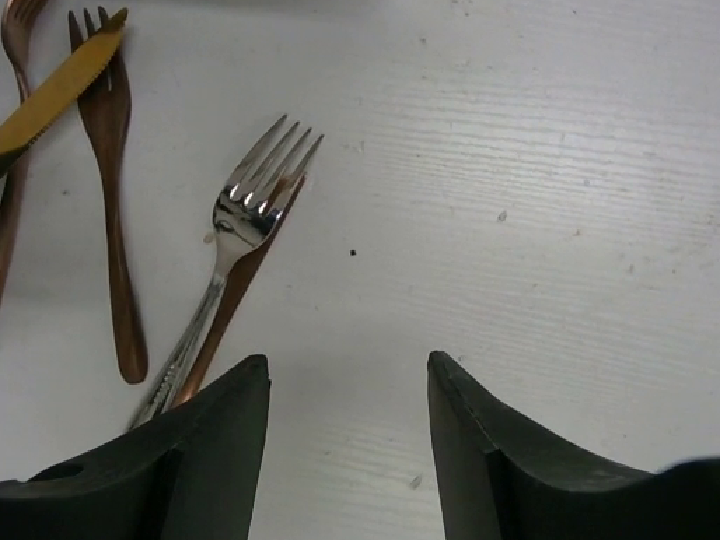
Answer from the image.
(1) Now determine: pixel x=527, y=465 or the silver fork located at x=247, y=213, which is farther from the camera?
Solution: the silver fork located at x=247, y=213
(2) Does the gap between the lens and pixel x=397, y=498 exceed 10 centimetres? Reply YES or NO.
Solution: YES
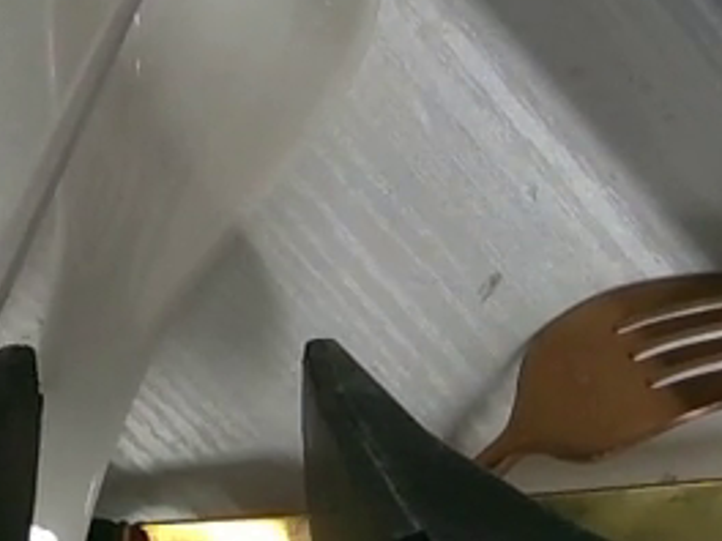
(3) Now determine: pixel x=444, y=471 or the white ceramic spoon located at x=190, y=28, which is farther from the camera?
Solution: the white ceramic spoon located at x=190, y=28
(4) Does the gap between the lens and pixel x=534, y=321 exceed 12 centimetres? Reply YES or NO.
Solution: YES
